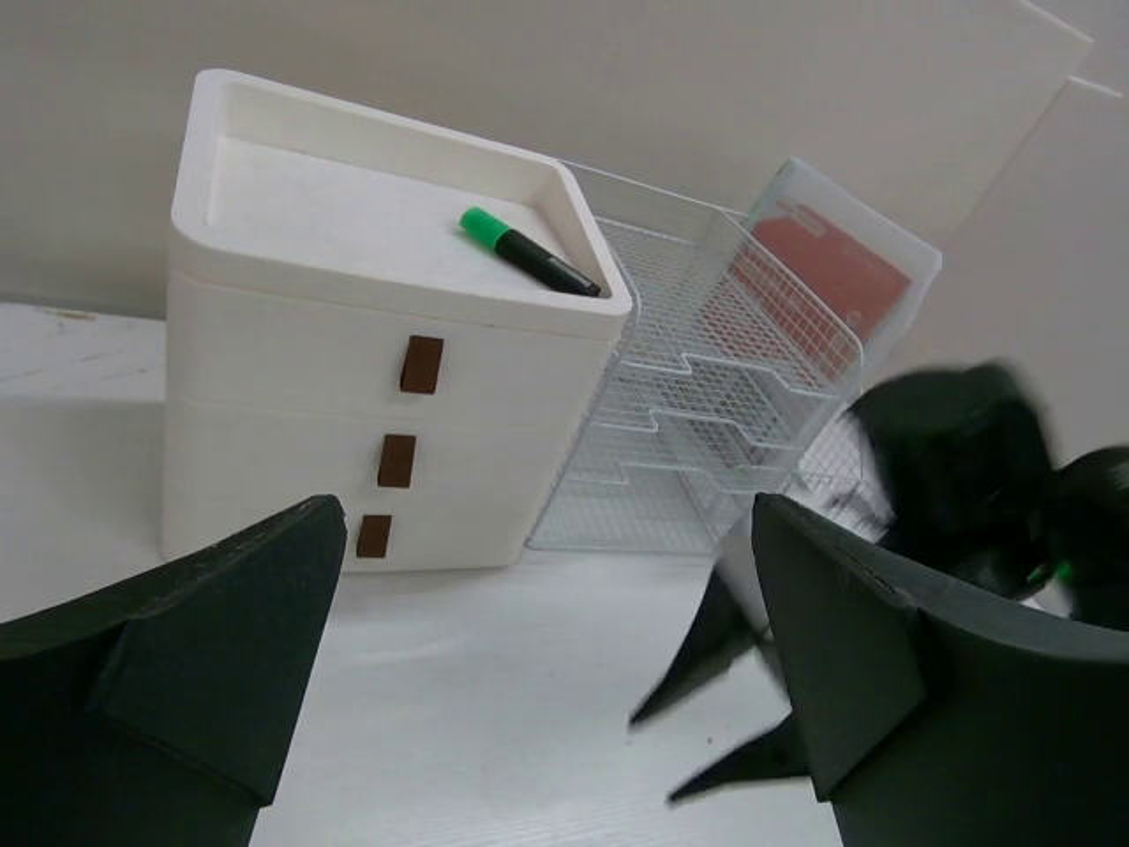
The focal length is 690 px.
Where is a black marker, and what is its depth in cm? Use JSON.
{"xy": [484, 228], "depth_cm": 46.4}
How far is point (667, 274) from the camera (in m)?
0.818
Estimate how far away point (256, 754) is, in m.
0.107
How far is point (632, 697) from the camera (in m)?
0.530
